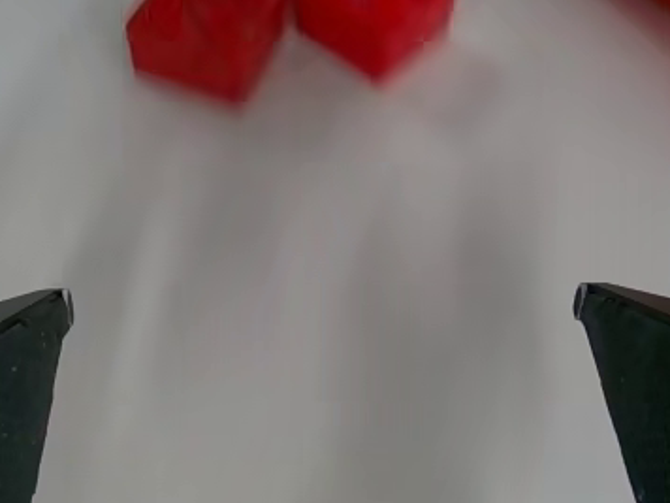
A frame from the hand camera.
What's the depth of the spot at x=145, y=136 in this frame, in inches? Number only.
7.2
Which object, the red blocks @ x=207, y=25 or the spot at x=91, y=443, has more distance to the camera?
red blocks @ x=207, y=25
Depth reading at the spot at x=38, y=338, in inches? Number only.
3.5
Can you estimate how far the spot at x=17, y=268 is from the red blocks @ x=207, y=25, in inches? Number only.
2.9
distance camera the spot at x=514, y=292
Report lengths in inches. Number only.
6.5
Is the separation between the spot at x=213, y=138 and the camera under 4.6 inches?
No
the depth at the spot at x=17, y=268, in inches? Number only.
6.3
